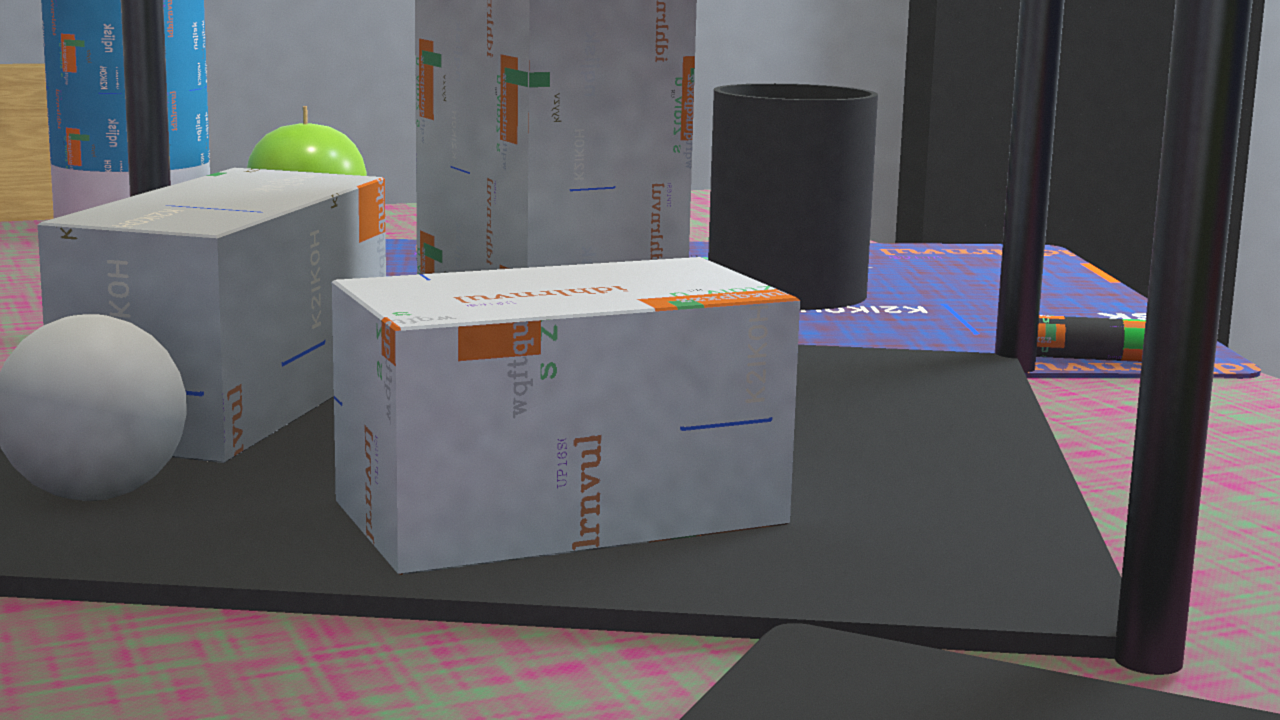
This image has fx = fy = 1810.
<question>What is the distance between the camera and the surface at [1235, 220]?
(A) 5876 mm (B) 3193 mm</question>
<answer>B</answer>
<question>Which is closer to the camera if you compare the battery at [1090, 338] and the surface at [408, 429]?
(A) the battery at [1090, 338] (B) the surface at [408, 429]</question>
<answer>B</answer>
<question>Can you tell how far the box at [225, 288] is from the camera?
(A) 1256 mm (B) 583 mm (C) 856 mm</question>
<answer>B</answer>
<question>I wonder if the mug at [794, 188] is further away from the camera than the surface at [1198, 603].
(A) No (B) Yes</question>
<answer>B</answer>
